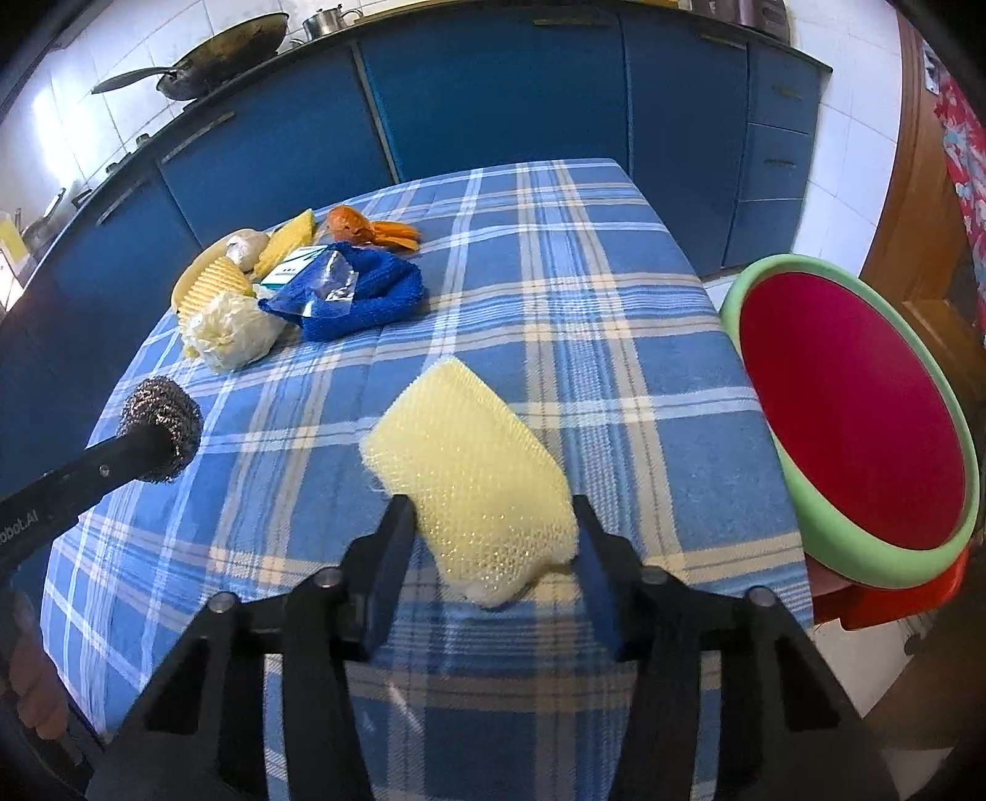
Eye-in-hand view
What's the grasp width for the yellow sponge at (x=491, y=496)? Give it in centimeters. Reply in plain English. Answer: 4.8 cm or so.
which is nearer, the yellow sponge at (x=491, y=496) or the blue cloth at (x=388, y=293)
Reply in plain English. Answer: Pretty sure it's the yellow sponge.
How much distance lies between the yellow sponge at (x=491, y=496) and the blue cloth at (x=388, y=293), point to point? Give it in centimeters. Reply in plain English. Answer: Best guess: 13.7 cm.
